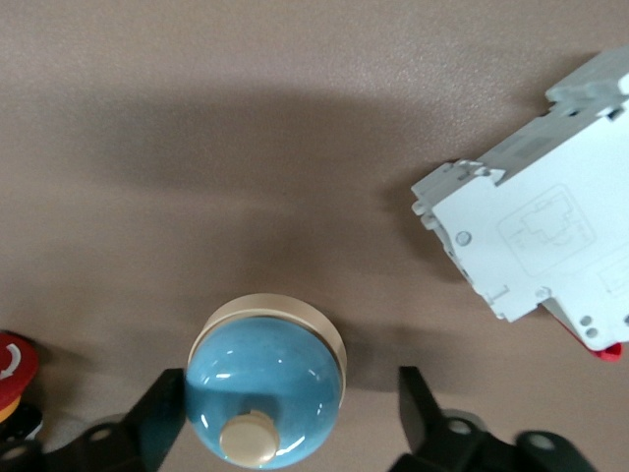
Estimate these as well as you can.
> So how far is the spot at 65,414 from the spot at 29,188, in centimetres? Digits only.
10.6
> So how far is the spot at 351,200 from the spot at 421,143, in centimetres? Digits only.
3.1
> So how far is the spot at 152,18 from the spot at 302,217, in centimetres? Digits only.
8.3
